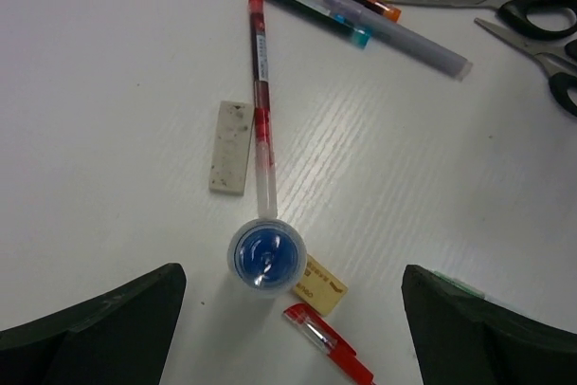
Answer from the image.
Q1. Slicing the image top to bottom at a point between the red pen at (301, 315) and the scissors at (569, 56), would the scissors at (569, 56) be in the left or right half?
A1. Right

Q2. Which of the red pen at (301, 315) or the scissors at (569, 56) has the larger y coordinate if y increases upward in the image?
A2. The scissors

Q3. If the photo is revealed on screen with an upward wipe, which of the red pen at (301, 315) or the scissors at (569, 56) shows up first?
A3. The red pen

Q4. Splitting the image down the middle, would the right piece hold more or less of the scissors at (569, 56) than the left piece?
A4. More

